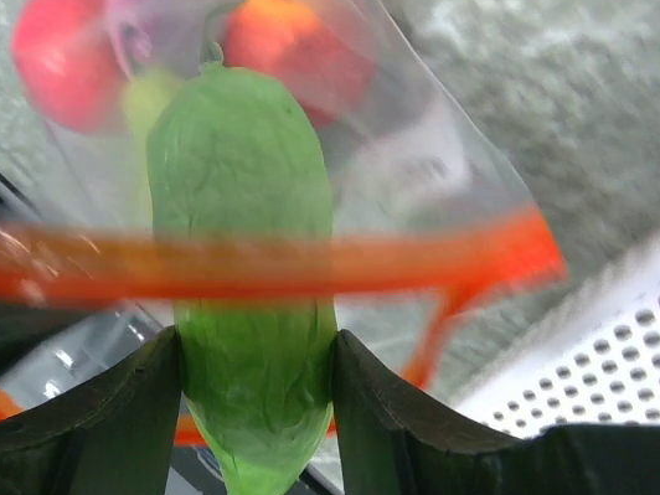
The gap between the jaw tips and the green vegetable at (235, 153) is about 0.064 m.
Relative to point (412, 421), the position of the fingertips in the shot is higher.
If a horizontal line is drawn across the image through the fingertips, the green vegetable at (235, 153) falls above it.
